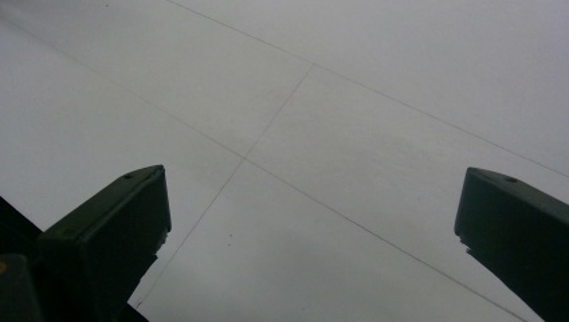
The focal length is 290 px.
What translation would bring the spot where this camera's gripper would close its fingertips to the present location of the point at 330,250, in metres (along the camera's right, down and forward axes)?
(0.019, 0.046, 0.059)

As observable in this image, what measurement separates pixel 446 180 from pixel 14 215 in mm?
282

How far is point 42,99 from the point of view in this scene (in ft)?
0.75

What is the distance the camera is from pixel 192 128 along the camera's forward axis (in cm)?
20.9

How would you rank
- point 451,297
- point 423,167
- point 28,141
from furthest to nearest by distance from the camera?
point 28,141, point 423,167, point 451,297

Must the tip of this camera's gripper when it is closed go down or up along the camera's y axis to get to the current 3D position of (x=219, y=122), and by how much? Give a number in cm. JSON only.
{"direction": "up", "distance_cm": 3.4}

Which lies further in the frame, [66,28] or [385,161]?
[66,28]

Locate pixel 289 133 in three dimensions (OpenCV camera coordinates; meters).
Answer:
(0.004, -0.019, 0.203)

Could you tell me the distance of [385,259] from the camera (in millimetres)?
168

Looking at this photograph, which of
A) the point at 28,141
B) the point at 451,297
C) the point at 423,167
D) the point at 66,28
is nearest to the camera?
the point at 451,297

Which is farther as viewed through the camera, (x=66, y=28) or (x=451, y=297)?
(x=66, y=28)

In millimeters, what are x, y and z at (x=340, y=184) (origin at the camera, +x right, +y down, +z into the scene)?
(36, 15, 187)

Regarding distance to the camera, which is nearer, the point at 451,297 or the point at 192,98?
the point at 451,297

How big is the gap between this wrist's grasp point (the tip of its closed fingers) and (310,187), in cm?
7.6

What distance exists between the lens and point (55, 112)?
0.730ft

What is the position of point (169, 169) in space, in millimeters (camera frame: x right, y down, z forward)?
(-78, 6, 198)

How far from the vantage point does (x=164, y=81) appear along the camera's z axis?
8.96 inches

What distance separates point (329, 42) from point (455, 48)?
0.10 meters

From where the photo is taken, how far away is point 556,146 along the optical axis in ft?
0.61

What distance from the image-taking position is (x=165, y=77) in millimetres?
229

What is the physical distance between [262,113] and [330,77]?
5.9 cm

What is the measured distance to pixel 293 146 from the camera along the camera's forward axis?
0.20 meters

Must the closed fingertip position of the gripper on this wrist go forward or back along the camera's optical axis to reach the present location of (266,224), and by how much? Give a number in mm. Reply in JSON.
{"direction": "forward", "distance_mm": 67}

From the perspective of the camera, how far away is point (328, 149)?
19.6 centimetres

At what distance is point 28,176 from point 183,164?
0.361 feet

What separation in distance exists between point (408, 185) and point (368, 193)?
2.6 cm

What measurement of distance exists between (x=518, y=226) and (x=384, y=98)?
0.15 metres
